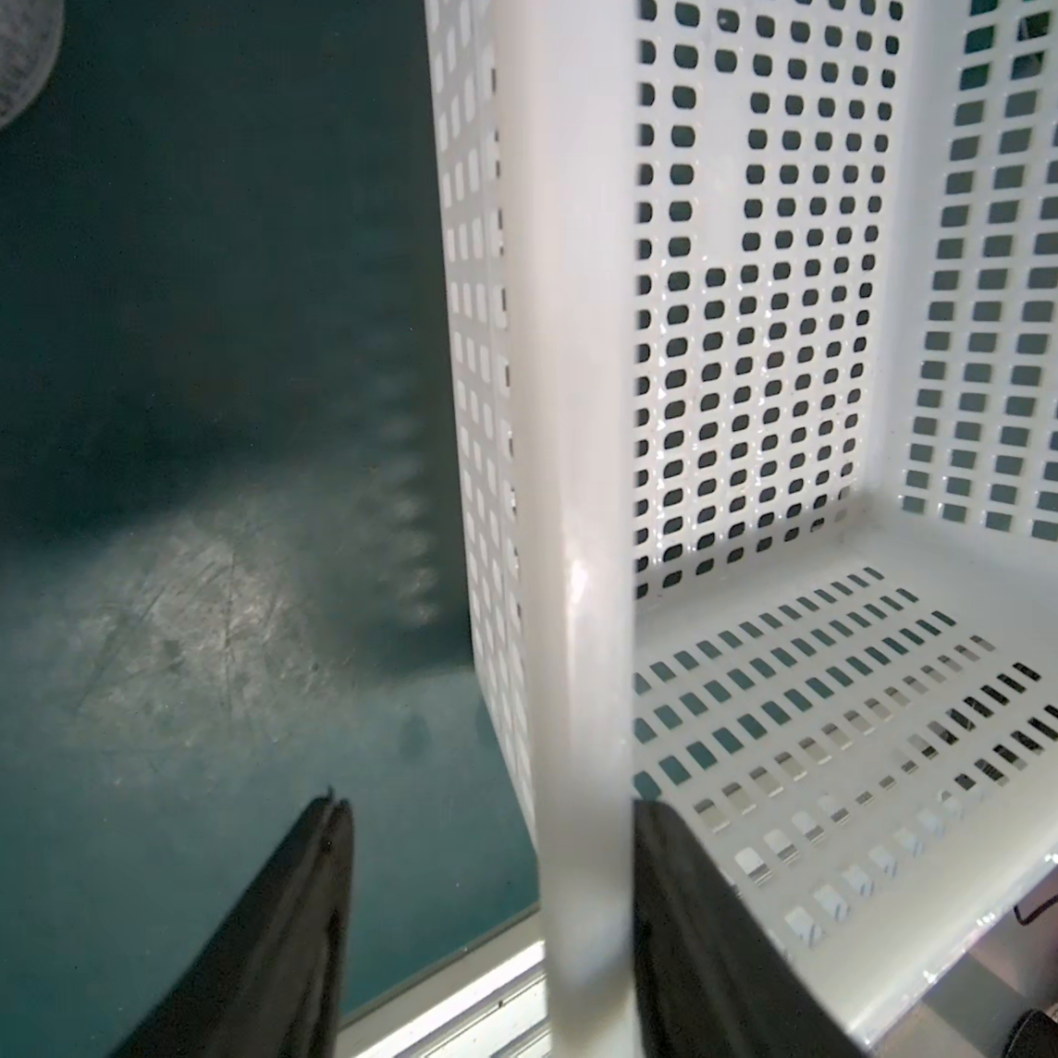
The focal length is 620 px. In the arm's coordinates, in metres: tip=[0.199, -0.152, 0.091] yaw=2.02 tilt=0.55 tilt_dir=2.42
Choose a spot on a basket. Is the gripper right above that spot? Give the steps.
Basket: at (897, 235)
Where the gripper would land: (492, 840)
Error right in the picture ≈ 0.210 m
Error up in the picture ≈ 0.099 m
Picture right, in the arm's axes = (cos(yaw), sin(yaw)) = (cos(2.02), sin(2.02)) = (-0.434, 0.901)
Picture up, in the arm's axes = (-sin(yaw), cos(yaw)) = (-0.901, -0.434)
Move = error right × picture right + error up × picture up = 0.210 × (-0.434, 0.901) + 0.099 × (-0.901, -0.434) = (-0.180, 0.146) m
Goal = tip + move = (0.199, -0.152) + (-0.180, 0.146) = (0.019, -0.006) m
Length of the move = √((-0.180)² + 0.146²) = 0.232 m
Lined up (within 0.02 m)? 0.232 ≥ 0.02, so no
